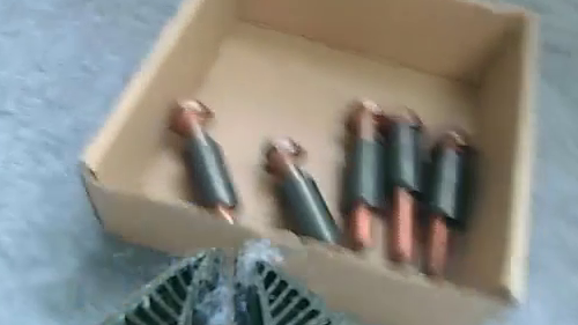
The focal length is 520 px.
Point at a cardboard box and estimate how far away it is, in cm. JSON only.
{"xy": [281, 36], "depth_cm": 29.1}
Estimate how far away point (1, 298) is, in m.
0.200
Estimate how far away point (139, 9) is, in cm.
30.1
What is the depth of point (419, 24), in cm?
25.4
